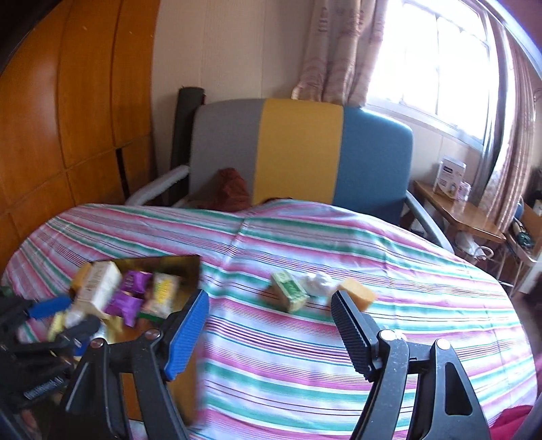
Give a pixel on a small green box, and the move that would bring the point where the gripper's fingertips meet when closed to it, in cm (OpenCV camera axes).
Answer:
(289, 291), offset (3.2, 5.3, 20.0)

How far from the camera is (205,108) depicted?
928 millimetres

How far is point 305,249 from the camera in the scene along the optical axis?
0.46 meters

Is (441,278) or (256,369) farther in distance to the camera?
(441,278)

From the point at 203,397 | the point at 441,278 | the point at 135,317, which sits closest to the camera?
the point at 203,397

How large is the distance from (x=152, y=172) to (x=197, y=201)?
24.31 inches

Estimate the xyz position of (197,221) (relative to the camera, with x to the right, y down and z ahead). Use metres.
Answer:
(-0.189, -0.039, 0.527)

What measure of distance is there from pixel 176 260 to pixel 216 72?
4.042 feet

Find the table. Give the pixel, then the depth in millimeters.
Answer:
(305,355), 262 millimeters

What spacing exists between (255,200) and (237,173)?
15.9 centimetres

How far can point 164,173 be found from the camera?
4.521 feet

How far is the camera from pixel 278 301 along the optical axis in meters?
0.34

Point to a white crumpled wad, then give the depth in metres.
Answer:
(316, 283), 0.342 metres

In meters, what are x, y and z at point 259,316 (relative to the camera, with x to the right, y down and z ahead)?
(-0.016, 0.128, 0.316)

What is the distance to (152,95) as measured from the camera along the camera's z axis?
3.487 feet

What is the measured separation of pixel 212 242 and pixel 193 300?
1.227ft

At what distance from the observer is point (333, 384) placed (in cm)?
22.3

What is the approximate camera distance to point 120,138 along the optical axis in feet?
3.07

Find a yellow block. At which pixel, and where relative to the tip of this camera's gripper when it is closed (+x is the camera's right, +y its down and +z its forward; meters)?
(359,294), offset (0.140, 0.056, 0.169)

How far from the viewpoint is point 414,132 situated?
949 millimetres

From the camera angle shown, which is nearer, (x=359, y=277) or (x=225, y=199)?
(x=359, y=277)
